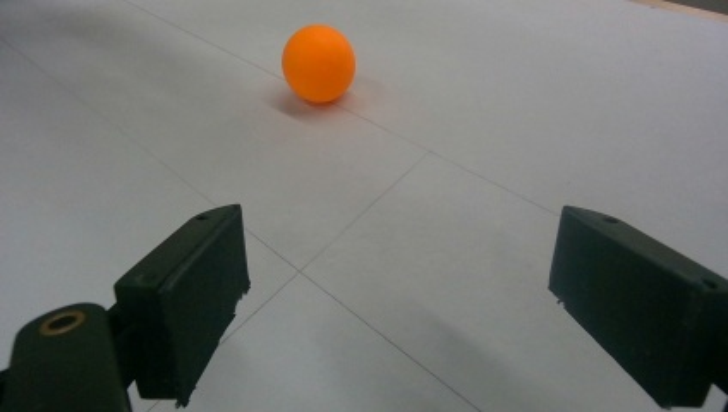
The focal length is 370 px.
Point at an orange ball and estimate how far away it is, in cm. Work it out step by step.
Location: (320, 60)
Endpoints: (318, 24), (318, 102)
Span in the image = 102 - 24 = 78 px
Real span ≈ 4.0 cm
Depth = focal length × real span / span in the image = 370 × 4.0 / 78 = 19.0 cm
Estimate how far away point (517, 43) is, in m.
0.28
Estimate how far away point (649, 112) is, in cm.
22.0
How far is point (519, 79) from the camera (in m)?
0.24
